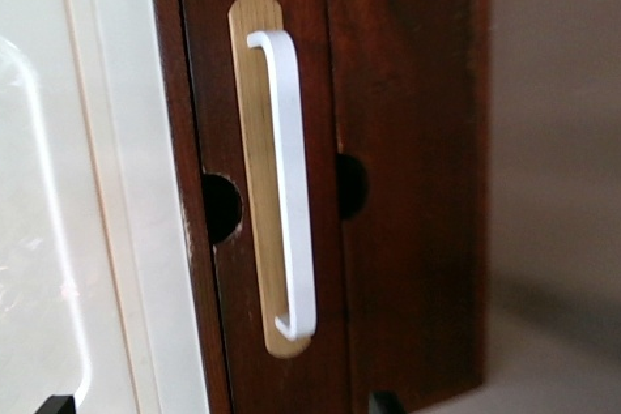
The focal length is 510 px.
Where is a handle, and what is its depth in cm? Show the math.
Pixel: (297, 324)
Edge pixels: (270, 30), (301, 337)
Size in pixels = √((301 − 270)² + (337 − 30)²) = 309 px
Actual size ≈ 15.8 cm
Distance = focal length × actual size / size in pixels = 510 × 15.8 / 309 = 26.1 cm
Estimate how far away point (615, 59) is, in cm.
23.5
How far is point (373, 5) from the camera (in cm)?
27.0
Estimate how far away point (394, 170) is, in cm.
29.9
